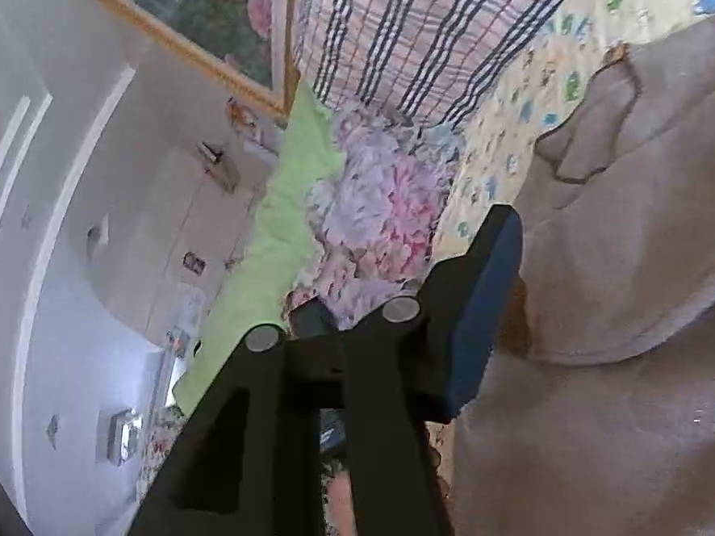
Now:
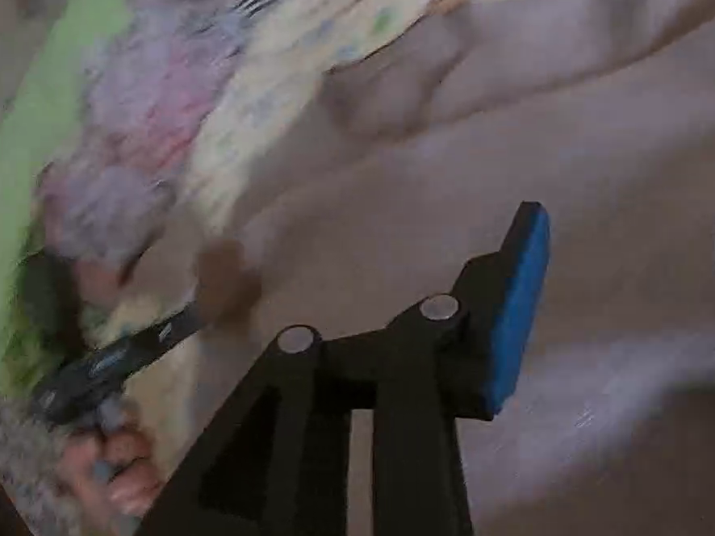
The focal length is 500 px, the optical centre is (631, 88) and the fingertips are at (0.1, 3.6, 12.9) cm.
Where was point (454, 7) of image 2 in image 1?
[624, 54]
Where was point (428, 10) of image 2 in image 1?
[604, 64]
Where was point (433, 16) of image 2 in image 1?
[609, 67]
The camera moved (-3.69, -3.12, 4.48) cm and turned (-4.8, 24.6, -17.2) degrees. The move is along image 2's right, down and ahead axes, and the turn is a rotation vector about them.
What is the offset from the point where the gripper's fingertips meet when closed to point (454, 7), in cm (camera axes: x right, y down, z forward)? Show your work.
In image 1: (624, 54)
Lens distortion: too large to triangulate
Estimated depth ≈ 31.0 cm
Right of the camera ≈ -11.6 cm
Down from the camera ≈ -5.3 cm
Offset = (right, down, depth) - fingertips = (-11.6, -5.3, 31.0) - (0.1, 3.6, 12.9) = (-11.7, -8.9, 18.1) cm
Is that point where the fingertips would close? no
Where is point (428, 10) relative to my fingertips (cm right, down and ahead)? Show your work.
In image 1: (604, 64)
Lens distortion: too large to triangulate
Estimated depth ≈ 32.4 cm
Right of the camera ≈ -14.2 cm
Down from the camera ≈ -5.4 cm
Offset = (right, down, depth) - fingertips = (-14.2, -5.4, 32.4) - (0.1, 3.6, 12.9) = (-14.3, -9.0, 19.5) cm
Is that point where the fingertips would close? no
